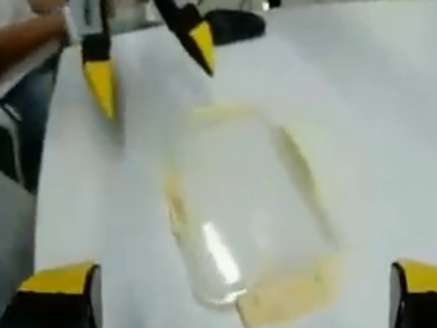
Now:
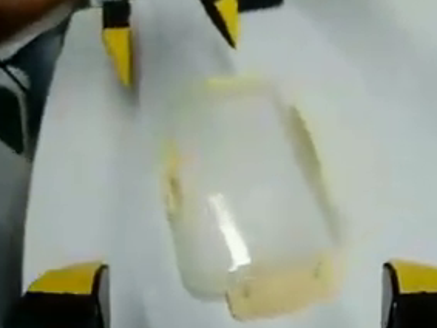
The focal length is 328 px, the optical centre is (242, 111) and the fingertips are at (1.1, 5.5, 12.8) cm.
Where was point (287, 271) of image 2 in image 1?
[291, 278]
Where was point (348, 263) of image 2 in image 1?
[347, 267]
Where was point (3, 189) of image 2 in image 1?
[7, 222]
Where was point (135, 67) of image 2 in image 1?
[118, 100]
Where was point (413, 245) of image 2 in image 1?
[411, 249]
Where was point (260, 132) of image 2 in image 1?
[251, 154]
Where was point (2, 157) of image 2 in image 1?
[5, 187]
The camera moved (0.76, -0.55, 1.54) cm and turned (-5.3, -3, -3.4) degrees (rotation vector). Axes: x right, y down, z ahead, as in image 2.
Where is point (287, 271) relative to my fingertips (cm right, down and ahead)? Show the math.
Same point in image 1: (291, 278)
Lens distortion: too large to triangulate
Estimated depth ≈ 18.4 cm
Right of the camera ≈ 2.8 cm
Down from the camera ≈ 9.9 cm
Offset = (right, down, depth) - fingertips = (2.8, 9.9, 18.4) - (1.1, 5.5, 12.8) = (1.7, 4.4, 5.6) cm
Would the fingertips close on that exact spot? no
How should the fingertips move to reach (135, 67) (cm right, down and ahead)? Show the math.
Same point in image 1: (118, 100)
Lens distortion: small
Corrected for the turn = (118, 100) rotated by (5.3, 3, 3.4) degrees = (138, 63)
Parallax in y = 63 - 67 = -4 px, too small to triangulate
Estimated depth ≈ 32.7 cm
Right of the camera ≈ -11.2 cm
Down from the camera ≈ -4.6 cm
Offset = (right, down, depth) - fingertips = (-11.2, -4.6, 32.7) - (1.1, 5.5, 12.8) = (-12.3, -10.1, 19.9) cm
Would the fingertips close on that exact spot? no
